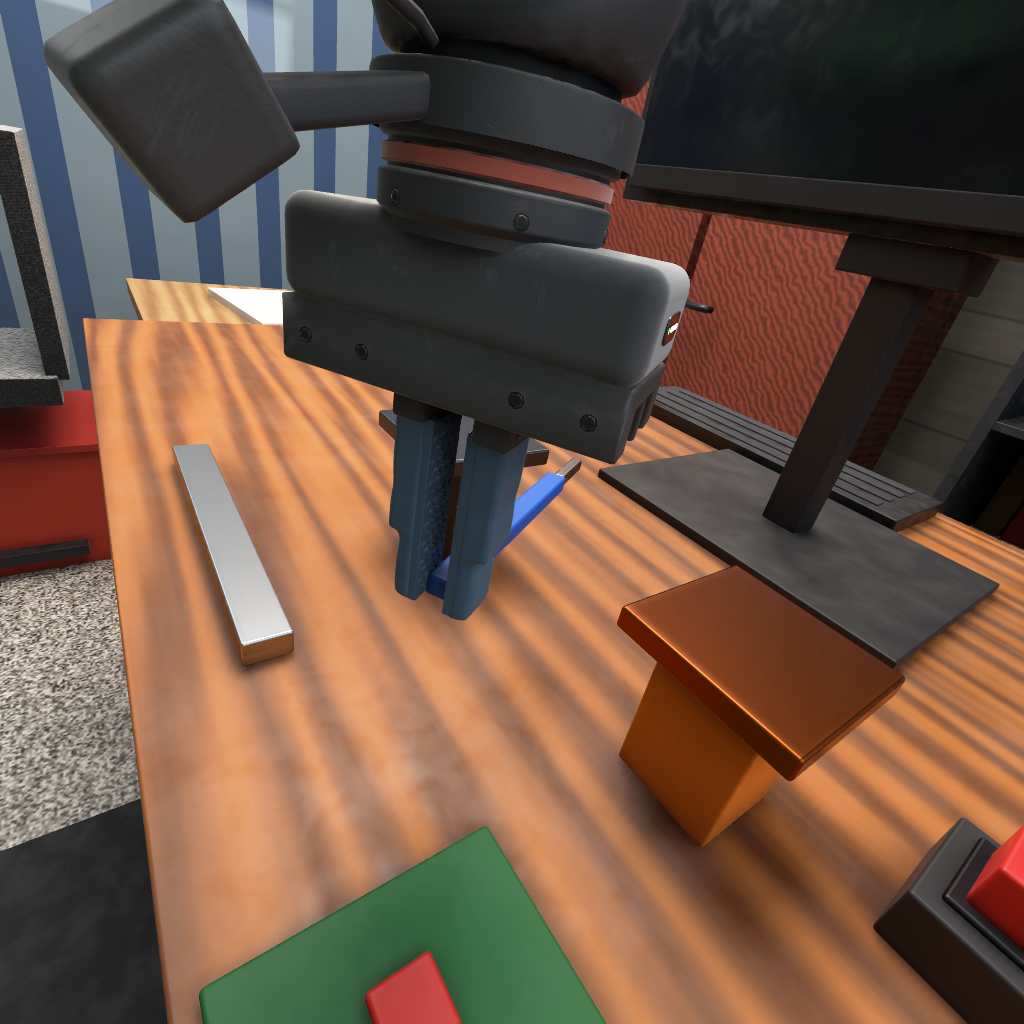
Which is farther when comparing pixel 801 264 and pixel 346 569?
pixel 801 264

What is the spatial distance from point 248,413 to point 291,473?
0.159 metres

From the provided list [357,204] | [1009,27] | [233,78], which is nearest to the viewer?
[233,78]

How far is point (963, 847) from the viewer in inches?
10.19

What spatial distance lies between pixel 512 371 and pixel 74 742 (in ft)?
4.204

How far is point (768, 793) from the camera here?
1.004ft

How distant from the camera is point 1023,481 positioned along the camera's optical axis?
1288 millimetres

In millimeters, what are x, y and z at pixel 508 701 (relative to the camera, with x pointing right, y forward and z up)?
(-2, 331, -115)

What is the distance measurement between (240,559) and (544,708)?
0.229 metres

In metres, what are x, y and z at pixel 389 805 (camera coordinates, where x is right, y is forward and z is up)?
(-0.059, 0.263, -0.142)

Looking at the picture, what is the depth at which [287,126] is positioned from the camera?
0.088 m

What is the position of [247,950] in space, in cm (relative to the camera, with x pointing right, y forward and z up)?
(-10.0, 20.6, -16.6)

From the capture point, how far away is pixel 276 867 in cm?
23.2

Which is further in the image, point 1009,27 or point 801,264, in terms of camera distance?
point 801,264

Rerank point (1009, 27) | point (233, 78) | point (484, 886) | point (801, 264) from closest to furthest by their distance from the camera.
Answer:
1. point (233, 78)
2. point (484, 886)
3. point (1009, 27)
4. point (801, 264)

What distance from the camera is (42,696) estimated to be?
42.59 inches

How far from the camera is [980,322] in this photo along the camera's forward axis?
1678 mm

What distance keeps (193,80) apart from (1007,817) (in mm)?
481

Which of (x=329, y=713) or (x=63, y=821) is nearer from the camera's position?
(x=329, y=713)

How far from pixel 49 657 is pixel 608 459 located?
147.5 centimetres

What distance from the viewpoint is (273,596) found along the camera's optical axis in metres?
0.349

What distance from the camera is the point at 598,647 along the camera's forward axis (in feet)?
1.269

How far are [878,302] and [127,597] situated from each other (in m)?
0.634
